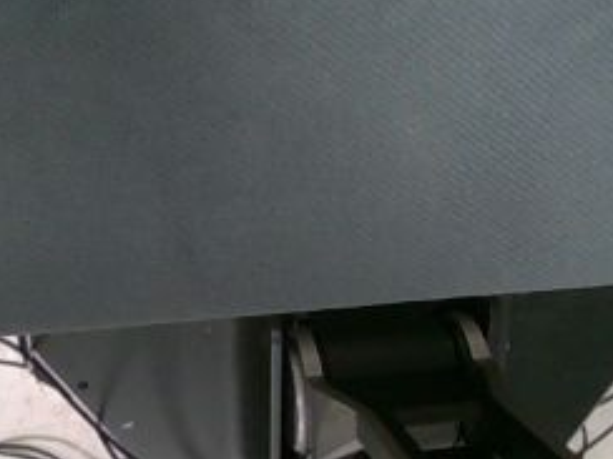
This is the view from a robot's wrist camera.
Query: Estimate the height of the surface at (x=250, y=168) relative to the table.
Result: 0.0 centimetres
